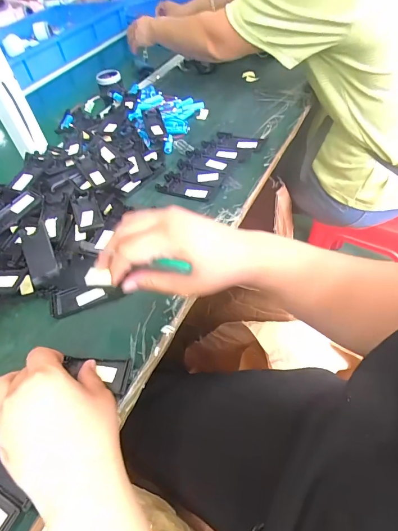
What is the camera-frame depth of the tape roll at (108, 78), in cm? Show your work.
Edge pixels: (96, 80), (120, 74)
Actual size across the view ≈ 6.1 cm
Size in pixels = √((120 - 96)² + (80 - 74)²) = 25 px
Focal length ≈ 340 px
Depth = focal length · actual size / size in pixels = 340 · 6.1 / 25 = 83.0 cm
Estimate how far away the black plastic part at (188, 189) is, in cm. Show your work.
Edge pixels: (156, 184), (209, 199)
Actual size across the view ≈ 9.1 cm
Size in pixels = √((209 - 156)² + (199 - 184)²) = 55 px
Depth = focal length · actual size / size in pixels = 340 · 9.1 / 55 = 56.3 cm
